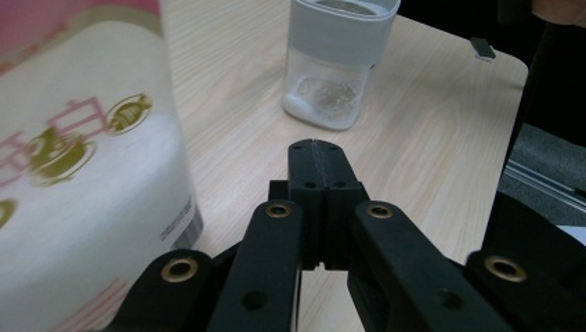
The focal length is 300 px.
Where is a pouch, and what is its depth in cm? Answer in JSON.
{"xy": [83, 172], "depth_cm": 8.6}
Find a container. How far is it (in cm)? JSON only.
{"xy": [339, 68], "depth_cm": 22.3}
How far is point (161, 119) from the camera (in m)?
0.11
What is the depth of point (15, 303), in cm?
8.2
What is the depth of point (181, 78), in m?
0.30
